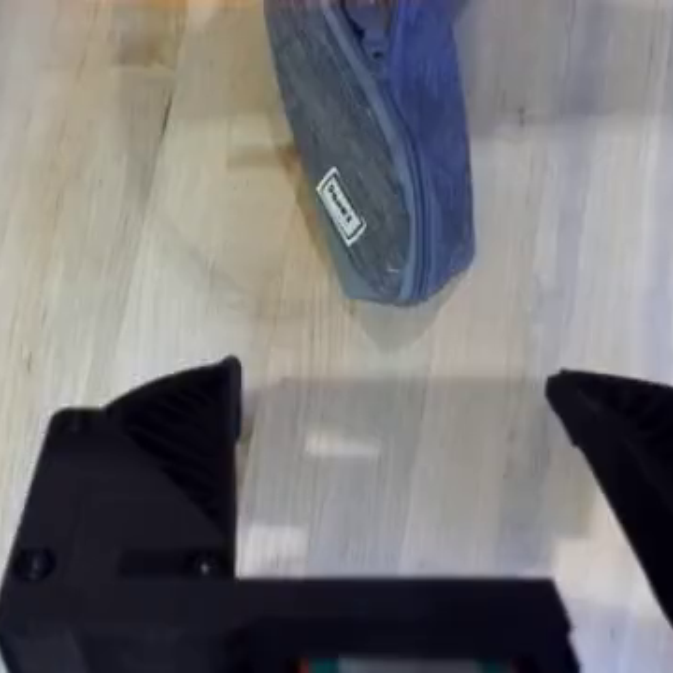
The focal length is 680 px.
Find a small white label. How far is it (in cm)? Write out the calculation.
Location: (341, 204)
Edge pixels: (323, 174), (356, 237)
Size in the image = √((356 − 323)² + (237 − 174)²) = 71 px
Physical size ≈ 3.8 cm
Depth = focal length × physical size ÷ size in the image = 680 × 3.8 ÷ 71 = 36.4 cm
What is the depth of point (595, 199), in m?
0.375
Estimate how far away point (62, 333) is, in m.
0.420
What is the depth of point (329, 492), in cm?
37.7
